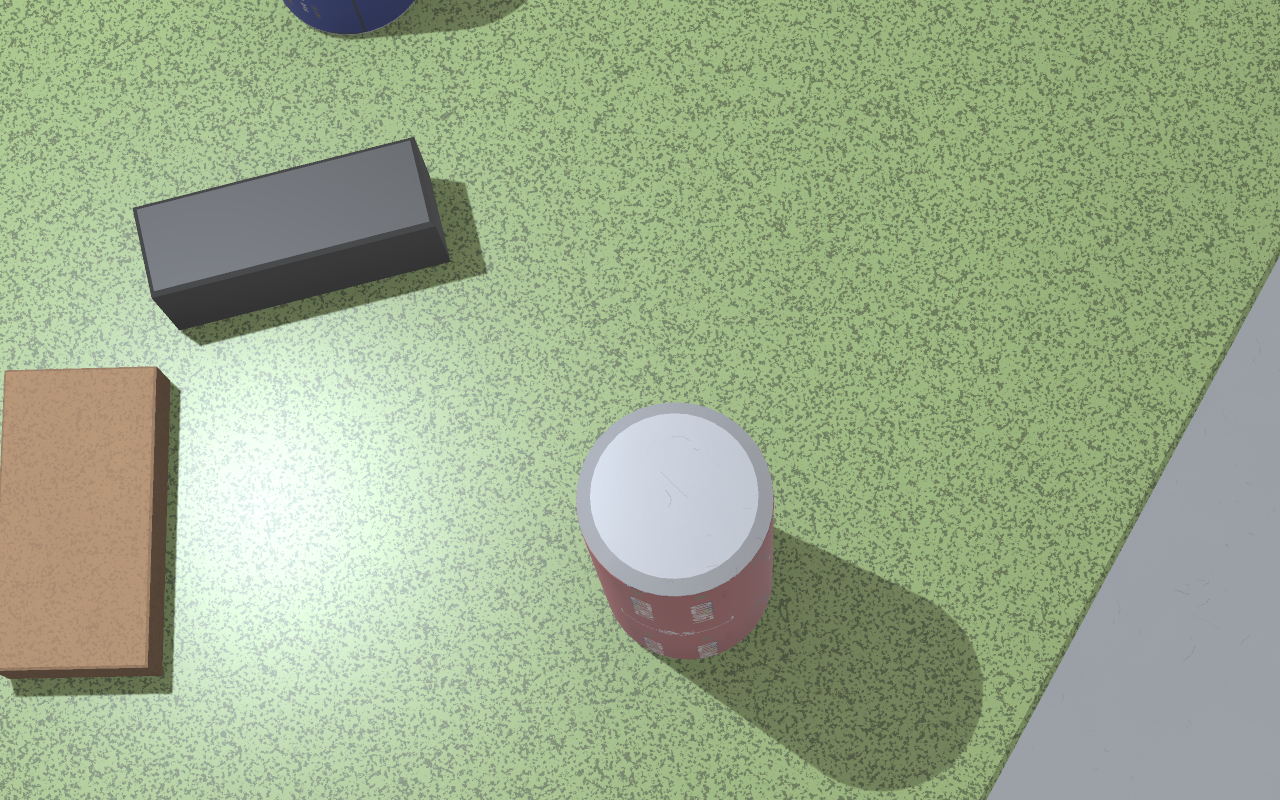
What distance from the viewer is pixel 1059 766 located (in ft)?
4.655

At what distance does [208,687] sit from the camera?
0.814 metres

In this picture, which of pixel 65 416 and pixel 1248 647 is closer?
pixel 65 416

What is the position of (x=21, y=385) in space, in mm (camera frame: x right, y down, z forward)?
(-197, -5, 817)

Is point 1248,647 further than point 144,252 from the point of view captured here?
Yes

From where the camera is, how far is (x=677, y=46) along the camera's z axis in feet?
2.809

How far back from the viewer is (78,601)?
0.800 m

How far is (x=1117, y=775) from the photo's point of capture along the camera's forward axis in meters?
1.416

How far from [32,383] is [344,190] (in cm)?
11.8

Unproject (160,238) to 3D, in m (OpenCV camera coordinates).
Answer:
(-0.150, -0.051, 0.805)

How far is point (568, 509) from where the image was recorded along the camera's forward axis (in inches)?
32.34

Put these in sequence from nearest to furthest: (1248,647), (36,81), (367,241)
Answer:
1. (367,241)
2. (36,81)
3. (1248,647)

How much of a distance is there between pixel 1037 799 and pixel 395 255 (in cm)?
71.6

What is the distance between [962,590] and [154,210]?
0.922 feet

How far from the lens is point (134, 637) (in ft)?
2.614

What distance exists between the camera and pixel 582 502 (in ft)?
2.255

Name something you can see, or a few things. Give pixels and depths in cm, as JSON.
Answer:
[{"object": "can", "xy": [679, 528], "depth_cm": 68.2}, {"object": "block", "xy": [291, 234], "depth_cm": 80.3}]

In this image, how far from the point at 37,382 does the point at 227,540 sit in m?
0.078
